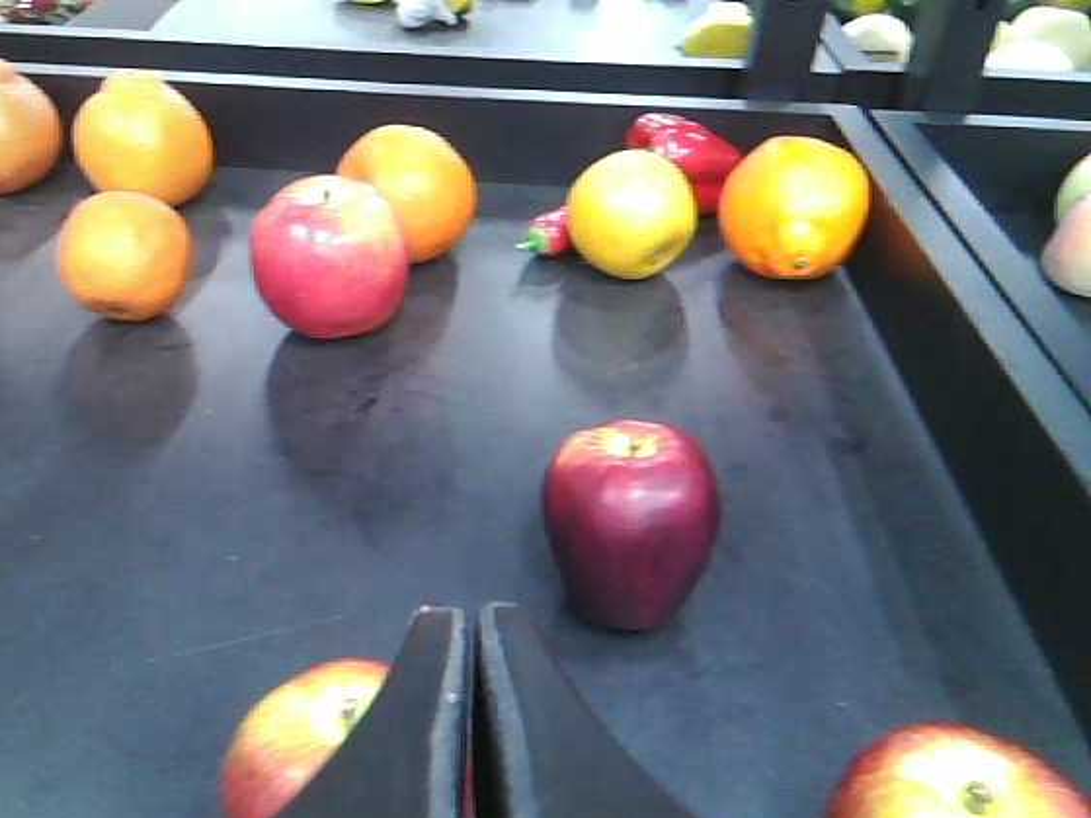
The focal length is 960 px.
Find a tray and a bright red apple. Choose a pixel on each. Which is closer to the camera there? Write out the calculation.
Tray: pixel (112, 528), depth ≈ 46.7 cm
Bright red apple: pixel (633, 512), depth ≈ 37.7 cm
Comparison: 37.7 < 46.7
Closer to the camera: bright red apple
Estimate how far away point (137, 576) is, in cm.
44.1
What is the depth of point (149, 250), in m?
0.581
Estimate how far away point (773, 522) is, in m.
0.483
